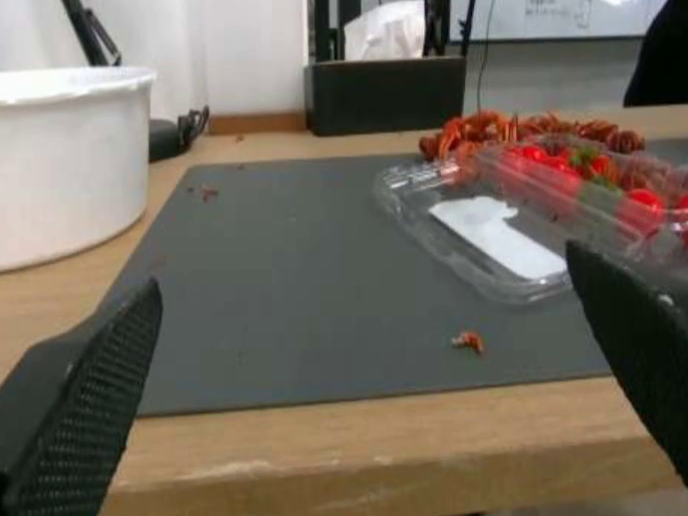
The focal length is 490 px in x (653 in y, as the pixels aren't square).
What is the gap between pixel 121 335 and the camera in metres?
0.098

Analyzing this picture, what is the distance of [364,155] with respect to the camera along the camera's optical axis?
595mm

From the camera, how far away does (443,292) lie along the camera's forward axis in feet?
0.945

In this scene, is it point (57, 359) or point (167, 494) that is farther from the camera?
point (167, 494)

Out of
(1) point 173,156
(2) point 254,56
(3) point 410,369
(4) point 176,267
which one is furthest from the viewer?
(2) point 254,56

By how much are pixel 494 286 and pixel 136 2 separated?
0.667 metres

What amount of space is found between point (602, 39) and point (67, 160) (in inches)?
114.03

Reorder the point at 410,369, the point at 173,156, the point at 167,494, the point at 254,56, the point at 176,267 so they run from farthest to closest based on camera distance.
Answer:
the point at 254,56 > the point at 173,156 > the point at 176,267 > the point at 410,369 > the point at 167,494

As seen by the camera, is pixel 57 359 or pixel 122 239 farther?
pixel 122 239

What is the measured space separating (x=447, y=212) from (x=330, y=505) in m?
0.244

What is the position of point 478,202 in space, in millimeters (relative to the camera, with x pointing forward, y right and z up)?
(399, 107, 34)

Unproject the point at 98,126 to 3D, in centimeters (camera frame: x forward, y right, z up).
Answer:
(33.2, -17.3, 6.9)

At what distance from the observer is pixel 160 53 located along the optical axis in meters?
0.740

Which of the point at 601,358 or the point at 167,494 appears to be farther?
the point at 601,358

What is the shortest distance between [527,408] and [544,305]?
0.266 feet

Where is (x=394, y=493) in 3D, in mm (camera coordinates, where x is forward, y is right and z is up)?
(185, 18, -65)

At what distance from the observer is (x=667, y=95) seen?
5.792 ft

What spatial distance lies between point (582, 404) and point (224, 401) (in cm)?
14.9

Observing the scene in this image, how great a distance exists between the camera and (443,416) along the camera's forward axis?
20.3 centimetres

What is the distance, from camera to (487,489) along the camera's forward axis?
0.189 meters

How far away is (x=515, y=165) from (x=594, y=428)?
24.1 centimetres

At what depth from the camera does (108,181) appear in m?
0.354

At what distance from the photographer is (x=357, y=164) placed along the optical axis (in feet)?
1.803
